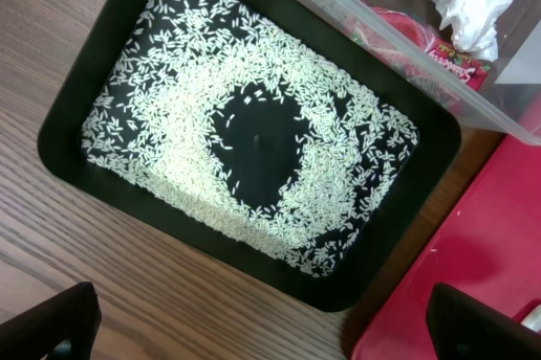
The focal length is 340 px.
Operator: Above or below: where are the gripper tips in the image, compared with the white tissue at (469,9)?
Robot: Below.
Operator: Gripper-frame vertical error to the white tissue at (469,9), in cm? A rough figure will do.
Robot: 8 cm up.
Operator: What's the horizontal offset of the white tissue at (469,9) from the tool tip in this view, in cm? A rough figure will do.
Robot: 15 cm to the right.
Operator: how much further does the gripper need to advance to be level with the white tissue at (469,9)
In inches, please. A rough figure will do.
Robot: Around 8 in.
